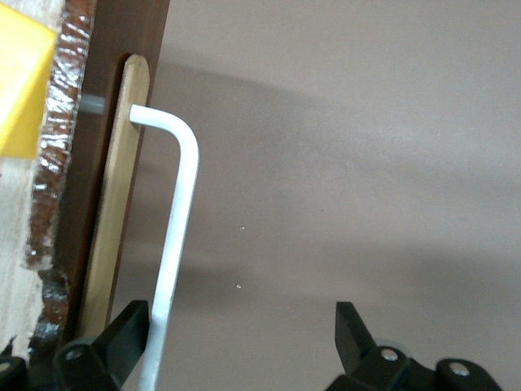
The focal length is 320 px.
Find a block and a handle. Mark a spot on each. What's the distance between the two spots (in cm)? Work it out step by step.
Block: pixel (19, 90), depth ≈ 12.9 cm
Handle: pixel (175, 236), depth ≈ 13.1 cm
Gap in the image plane ≈ 8.8 cm
Depth gap = 13.1 − 12.9 = 0.2 cm
Distance = √(gap in the image plane² + depth gap²) = √(8.8² + 0.2²) = 8.8 cm
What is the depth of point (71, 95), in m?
0.105
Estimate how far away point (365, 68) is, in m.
0.296
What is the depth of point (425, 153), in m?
0.306
